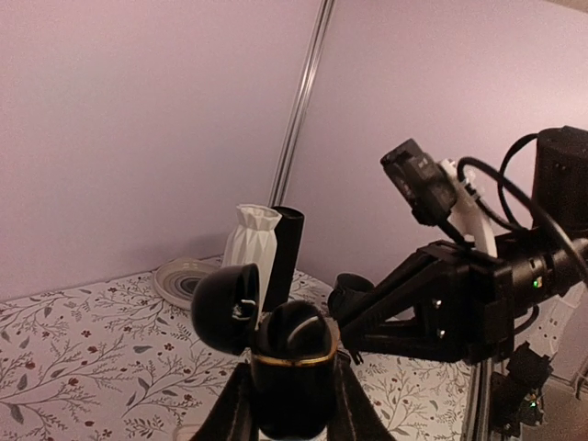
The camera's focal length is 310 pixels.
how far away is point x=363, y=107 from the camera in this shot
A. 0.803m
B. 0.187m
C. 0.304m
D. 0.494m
A
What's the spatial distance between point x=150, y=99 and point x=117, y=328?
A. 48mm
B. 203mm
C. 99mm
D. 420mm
D
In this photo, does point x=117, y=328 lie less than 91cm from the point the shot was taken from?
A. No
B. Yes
B
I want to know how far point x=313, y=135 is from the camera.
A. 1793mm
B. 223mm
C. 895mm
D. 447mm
C
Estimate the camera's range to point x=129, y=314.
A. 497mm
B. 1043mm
A
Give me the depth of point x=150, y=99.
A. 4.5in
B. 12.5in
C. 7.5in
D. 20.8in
D
